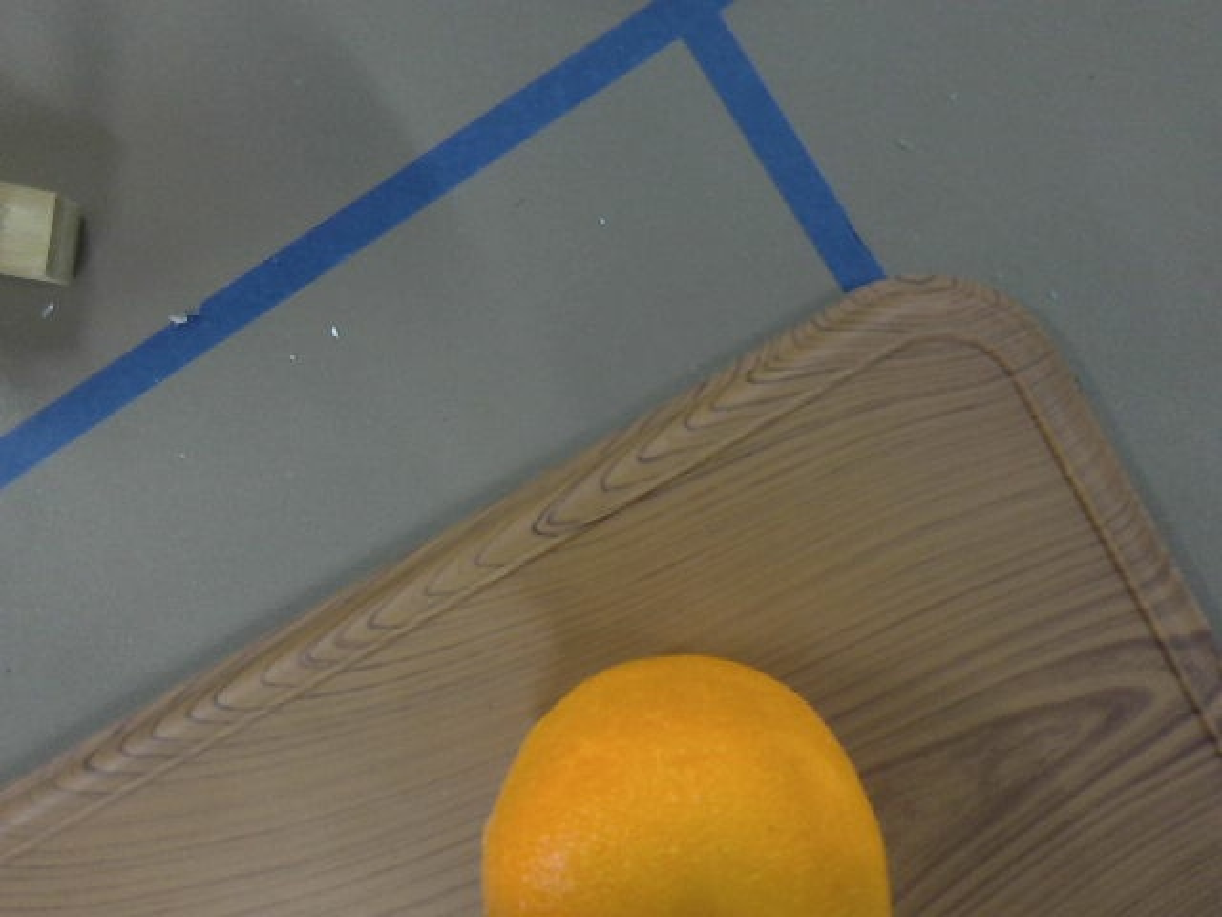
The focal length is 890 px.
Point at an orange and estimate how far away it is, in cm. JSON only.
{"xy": [690, 795], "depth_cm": 14.2}
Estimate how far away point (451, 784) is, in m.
0.194
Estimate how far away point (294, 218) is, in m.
0.204
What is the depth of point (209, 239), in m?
0.204
